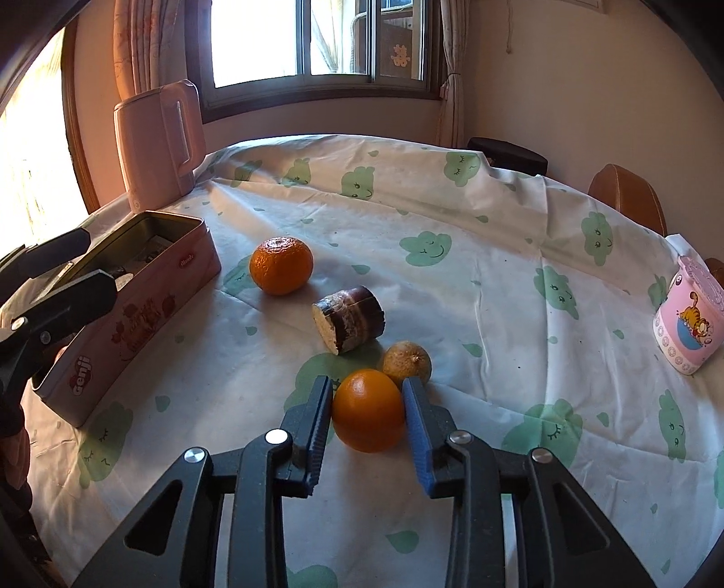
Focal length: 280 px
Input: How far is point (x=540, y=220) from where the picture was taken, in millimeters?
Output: 235
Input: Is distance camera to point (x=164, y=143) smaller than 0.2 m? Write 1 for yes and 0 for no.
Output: 0
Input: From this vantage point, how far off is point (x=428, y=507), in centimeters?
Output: 9.9
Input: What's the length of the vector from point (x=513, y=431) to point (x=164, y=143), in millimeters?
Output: 544
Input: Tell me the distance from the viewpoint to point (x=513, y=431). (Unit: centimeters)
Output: 12.0
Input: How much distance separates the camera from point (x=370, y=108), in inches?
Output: 53.0
